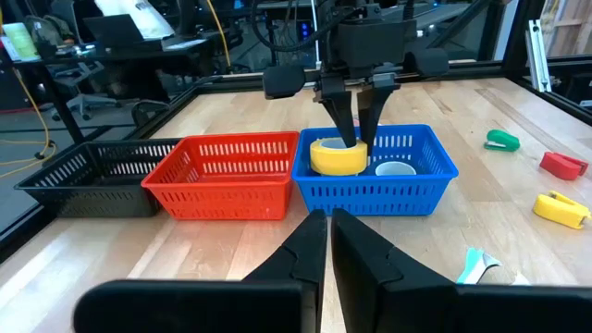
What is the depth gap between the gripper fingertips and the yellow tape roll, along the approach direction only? 0.202 meters
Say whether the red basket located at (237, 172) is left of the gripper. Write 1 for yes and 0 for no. 1
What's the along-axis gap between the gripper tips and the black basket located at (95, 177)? 0.292 meters
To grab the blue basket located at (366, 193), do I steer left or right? Right
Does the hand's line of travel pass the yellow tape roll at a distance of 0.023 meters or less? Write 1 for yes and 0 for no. 0
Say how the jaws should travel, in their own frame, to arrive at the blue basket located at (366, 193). Right by 0.055 meters, down by 0.066 meters and forward by 0.170 meters
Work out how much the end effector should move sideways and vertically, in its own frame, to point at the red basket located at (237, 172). Left by 0.094 meters and down by 0.086 meters
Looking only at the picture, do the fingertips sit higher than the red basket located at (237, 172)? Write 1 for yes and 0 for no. 0
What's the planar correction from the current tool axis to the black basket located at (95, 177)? Left by 0.298 meters and down by 0.097 meters
